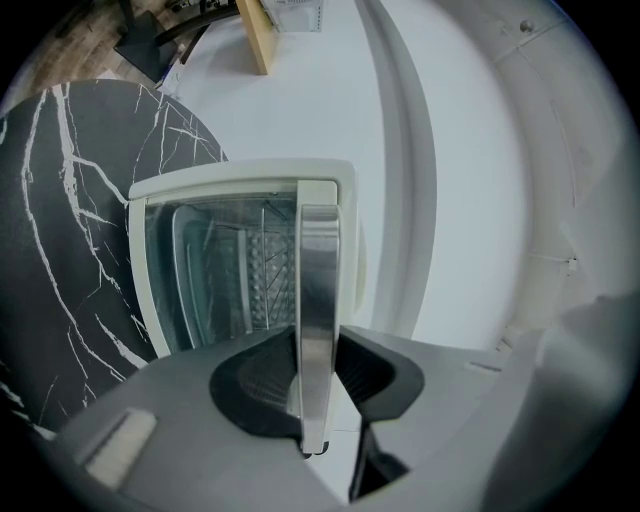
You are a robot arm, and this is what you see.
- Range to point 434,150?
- Its depth is about 46.5 cm.
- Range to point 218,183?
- Its depth is about 10.7 cm.
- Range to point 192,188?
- Its depth is about 10.7 cm.
